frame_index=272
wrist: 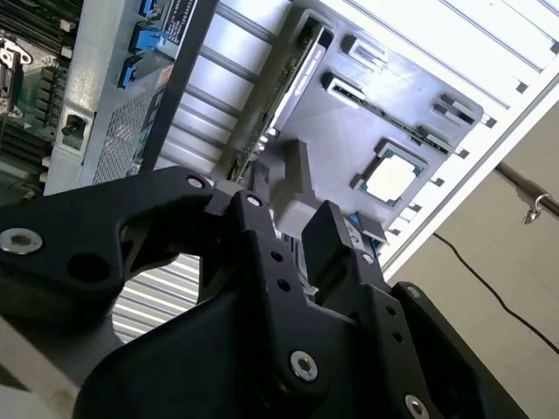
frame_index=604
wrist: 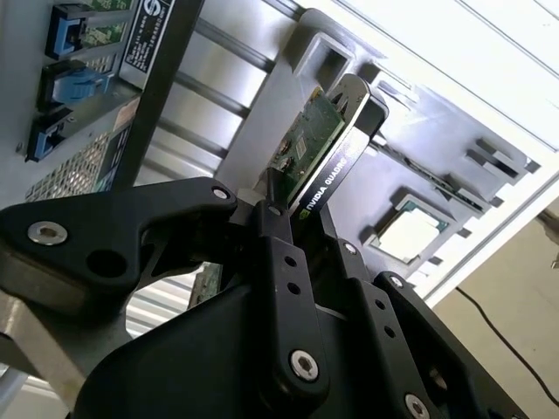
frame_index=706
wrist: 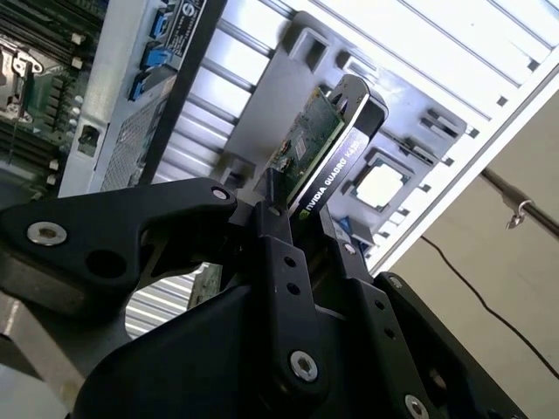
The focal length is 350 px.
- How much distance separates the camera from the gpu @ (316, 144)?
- 14 cm.
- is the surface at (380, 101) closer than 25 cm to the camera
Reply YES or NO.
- YES.
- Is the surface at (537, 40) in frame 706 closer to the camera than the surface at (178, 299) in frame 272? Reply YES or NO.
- YES.
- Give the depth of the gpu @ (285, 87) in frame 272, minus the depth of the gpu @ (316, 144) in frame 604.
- 14 cm.
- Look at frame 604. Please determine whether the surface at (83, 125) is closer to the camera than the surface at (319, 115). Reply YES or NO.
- NO.
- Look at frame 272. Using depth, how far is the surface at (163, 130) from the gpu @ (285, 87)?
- 14 cm.
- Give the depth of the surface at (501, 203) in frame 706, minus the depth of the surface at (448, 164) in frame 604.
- 108 cm.
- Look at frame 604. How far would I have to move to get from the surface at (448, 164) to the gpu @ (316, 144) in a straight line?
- 19 cm.
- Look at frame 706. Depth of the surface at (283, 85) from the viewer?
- 35 cm.
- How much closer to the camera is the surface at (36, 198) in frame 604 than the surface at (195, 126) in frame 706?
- 22 cm.
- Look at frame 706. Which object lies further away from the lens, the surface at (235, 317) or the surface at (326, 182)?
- The surface at (326, 182).
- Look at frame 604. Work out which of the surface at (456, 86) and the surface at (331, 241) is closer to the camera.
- The surface at (331, 241).
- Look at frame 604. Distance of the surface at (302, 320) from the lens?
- 7 cm.
